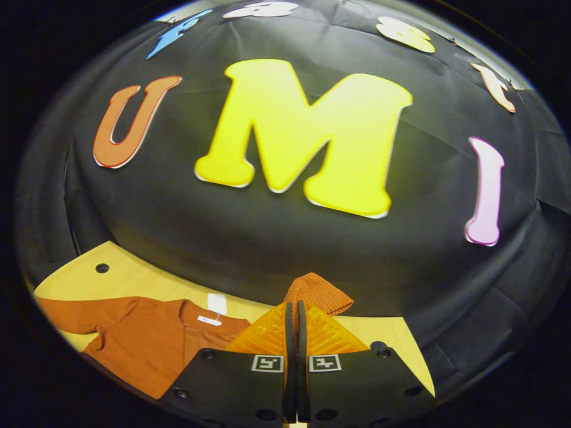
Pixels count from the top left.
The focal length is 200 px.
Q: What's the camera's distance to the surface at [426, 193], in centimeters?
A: 30.0 cm.
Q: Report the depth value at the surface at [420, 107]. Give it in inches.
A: 10.5 in.
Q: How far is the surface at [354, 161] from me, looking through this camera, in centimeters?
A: 29.4 cm.
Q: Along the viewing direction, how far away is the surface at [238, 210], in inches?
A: 13.3 in.
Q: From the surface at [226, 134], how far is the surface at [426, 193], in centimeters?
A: 40.3 cm.
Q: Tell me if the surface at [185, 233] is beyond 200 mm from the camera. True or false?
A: True.
